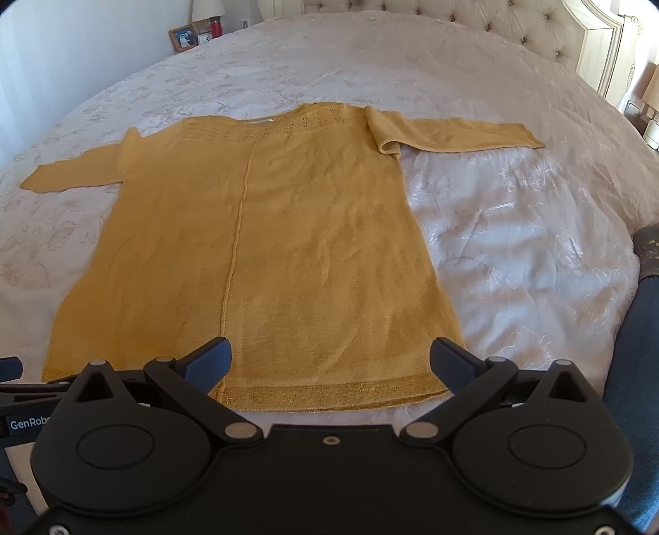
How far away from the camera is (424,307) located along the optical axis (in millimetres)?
252

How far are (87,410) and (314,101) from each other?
0.56m

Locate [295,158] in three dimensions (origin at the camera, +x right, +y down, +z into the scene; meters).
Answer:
(-0.050, -0.146, 0.376)

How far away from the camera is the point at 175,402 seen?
6.5 cm

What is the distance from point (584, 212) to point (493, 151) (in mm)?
172

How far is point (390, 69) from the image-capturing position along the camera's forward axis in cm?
63.8

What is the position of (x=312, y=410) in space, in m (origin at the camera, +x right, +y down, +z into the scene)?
(-0.015, 0.098, 0.202)

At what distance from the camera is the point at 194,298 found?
0.25m

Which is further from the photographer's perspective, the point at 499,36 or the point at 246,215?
the point at 499,36

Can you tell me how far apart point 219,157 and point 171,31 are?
1616mm

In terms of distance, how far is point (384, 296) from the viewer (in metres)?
0.26

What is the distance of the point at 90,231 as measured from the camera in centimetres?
30.7

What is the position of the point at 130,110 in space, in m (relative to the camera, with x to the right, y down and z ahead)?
(-0.489, -0.388, 0.541)

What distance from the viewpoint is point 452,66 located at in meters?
0.67

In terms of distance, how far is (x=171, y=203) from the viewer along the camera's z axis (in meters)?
0.33

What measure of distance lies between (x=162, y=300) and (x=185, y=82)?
672 mm

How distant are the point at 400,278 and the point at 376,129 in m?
0.26

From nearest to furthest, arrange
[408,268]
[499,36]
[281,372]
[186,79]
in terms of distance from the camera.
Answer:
[281,372] → [408,268] → [186,79] → [499,36]

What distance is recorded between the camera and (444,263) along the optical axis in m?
0.28

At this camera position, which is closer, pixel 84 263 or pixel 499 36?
pixel 84 263

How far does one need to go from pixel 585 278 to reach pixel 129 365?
46.6cm

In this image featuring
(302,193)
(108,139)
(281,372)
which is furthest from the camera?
(108,139)

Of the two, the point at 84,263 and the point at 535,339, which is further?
the point at 84,263
